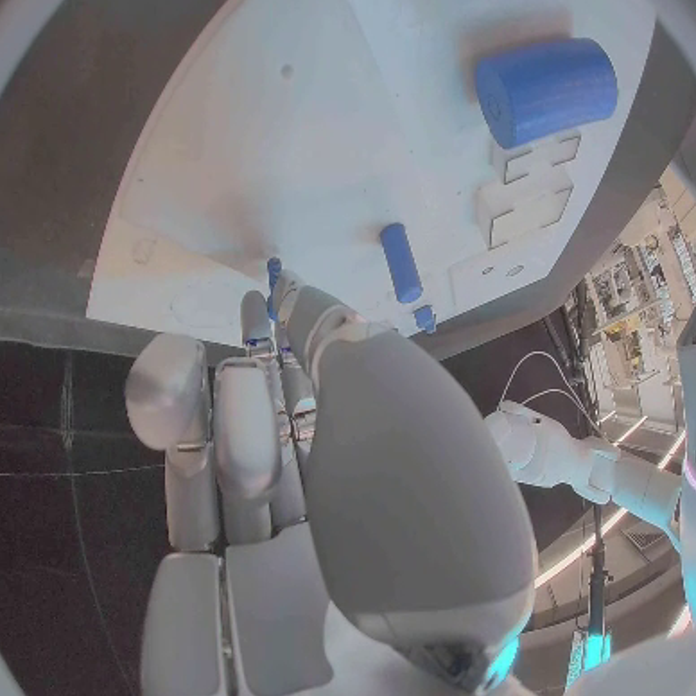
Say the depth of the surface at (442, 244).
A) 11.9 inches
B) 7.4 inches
B)
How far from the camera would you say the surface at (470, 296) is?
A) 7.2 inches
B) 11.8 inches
B)
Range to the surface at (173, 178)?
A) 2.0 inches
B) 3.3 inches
B)
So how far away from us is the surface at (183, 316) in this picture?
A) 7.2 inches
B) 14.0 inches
A)
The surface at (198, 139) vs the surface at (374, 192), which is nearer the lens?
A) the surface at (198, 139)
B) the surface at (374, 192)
A)
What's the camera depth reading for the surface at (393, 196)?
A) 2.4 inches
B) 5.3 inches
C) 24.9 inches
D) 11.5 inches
B)
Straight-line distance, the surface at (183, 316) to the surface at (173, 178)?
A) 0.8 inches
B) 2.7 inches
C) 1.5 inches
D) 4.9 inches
D)
